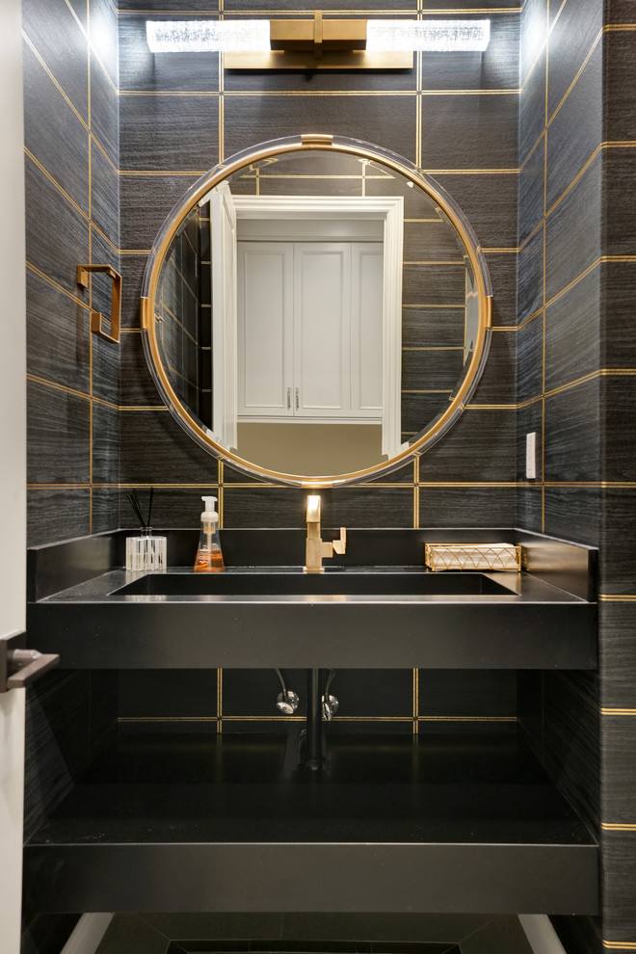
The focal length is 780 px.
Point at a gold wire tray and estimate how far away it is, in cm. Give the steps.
Location: (473, 556)
Endpoints: (424, 555), (520, 558)
Size in the image = √((520 - 424)² + (558 - 555)²) = 96 px
Real size ≈ 21.7 cm
Distance from the camera = focal length · real size / size in the image = 780 · 21.7 / 96 = 176.3 cm
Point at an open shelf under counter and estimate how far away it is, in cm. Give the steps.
Location: (313, 830)
Endpoints: (39, 830), (587, 830)
Size in the image = 587 - 39 = 548 px
Real size ≈ 101.0 cm
Distance from the camera = focal length · real size / size in the image = 780 · 101.0 / 548 = 143.8 cm
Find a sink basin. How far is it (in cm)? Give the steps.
Location: (314, 585)
Endpoints: (112, 594), (511, 588)
Size in the image = √((511 - 112)² + (594 - 588)²) = 399 px
Real size ≈ 88.4 cm
Distance from the camera = focal length · real size / size in the image = 780 · 88.4 / 399 = 172.8 cm
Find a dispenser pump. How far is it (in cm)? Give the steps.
Location: (209, 541)
Endpoints: (209, 495), (209, 572)
Size in the image = 572 - 495 = 77 px
Real size ≈ 17.3 cm
Distance from the camera = focal length · real size / size in the image = 780 · 17.3 / 77 = 175.2 cm
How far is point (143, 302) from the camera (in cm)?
179.7
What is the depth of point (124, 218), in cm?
181.8
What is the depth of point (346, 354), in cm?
179.8
